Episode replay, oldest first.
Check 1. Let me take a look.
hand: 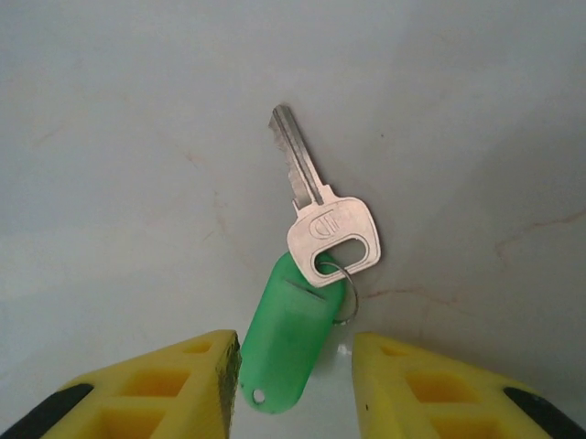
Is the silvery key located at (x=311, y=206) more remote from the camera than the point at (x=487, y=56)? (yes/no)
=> yes
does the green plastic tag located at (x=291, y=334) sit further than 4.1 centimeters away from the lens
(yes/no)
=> yes
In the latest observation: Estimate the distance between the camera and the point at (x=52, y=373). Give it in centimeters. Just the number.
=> 20.0
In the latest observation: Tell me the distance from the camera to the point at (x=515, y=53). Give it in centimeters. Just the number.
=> 7.4
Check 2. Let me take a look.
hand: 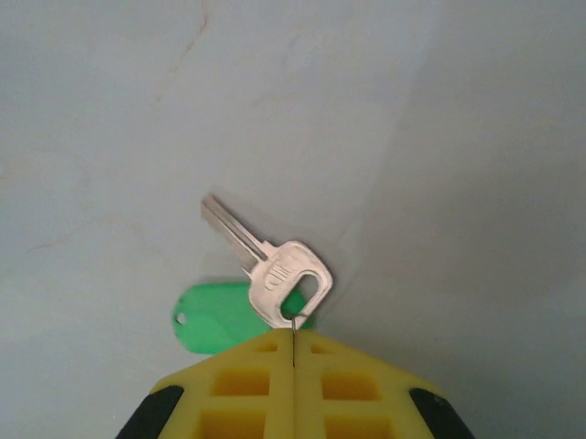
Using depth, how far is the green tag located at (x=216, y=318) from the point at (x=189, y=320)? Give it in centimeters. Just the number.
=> 1.2
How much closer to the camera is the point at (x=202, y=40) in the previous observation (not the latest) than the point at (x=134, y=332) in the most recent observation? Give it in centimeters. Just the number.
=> 2.2
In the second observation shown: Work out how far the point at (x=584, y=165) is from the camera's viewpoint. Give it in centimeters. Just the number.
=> 7.5
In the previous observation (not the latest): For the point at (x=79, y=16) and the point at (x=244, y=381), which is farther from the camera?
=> point at (x=79, y=16)
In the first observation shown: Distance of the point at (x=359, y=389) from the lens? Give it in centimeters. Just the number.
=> 8.8
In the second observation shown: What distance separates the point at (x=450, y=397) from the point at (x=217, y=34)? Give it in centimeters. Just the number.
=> 12.8
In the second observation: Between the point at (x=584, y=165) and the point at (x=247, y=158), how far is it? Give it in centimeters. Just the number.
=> 8.6
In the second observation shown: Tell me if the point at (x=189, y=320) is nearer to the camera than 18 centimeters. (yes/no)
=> yes
